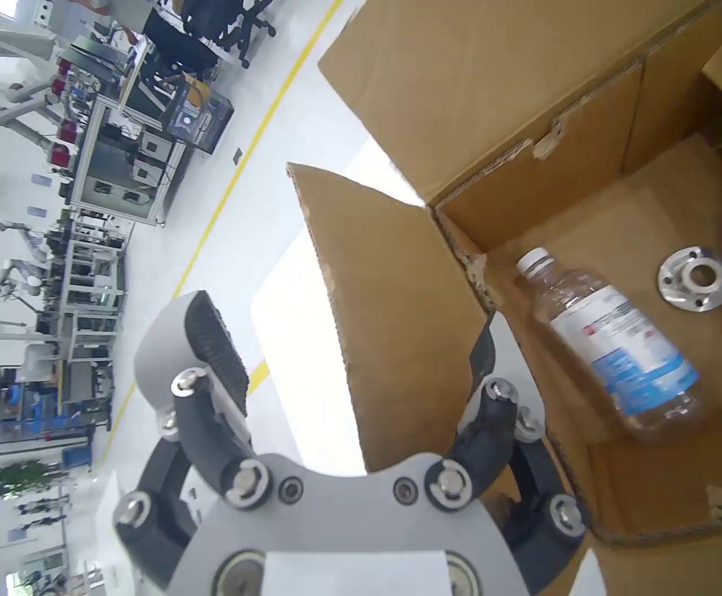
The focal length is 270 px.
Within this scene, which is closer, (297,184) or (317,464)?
(297,184)

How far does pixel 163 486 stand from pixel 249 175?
7.250 feet

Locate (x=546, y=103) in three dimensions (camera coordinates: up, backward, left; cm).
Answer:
(13.6, -17.5, -13.5)

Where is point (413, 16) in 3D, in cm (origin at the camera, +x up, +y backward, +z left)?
(17.8, -15.6, -3.9)

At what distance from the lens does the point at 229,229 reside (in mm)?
2034

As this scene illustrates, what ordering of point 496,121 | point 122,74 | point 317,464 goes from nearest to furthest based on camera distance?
point 496,121
point 317,464
point 122,74

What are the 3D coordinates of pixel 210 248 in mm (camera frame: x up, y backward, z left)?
(430, -2206, 1166)

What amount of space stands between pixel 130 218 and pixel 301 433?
3.534 m

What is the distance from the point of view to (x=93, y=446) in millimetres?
4291

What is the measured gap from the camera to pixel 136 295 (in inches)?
136.95

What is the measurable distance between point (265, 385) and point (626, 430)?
1.594 metres

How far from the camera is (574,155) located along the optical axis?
7.99 inches

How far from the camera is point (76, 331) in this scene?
3629 millimetres

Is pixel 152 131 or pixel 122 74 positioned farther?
pixel 152 131

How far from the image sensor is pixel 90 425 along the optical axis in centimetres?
383.0

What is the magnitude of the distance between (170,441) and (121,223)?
5.791 meters

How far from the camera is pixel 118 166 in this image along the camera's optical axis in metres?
2.659

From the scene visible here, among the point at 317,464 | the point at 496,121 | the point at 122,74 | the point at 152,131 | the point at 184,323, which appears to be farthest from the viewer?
the point at 152,131

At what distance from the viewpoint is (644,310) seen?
229 millimetres

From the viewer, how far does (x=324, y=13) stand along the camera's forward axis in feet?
5.237

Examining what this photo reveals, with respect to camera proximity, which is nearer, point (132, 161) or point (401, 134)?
point (401, 134)

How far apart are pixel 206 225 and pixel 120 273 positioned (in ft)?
9.409

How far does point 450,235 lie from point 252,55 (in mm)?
2934
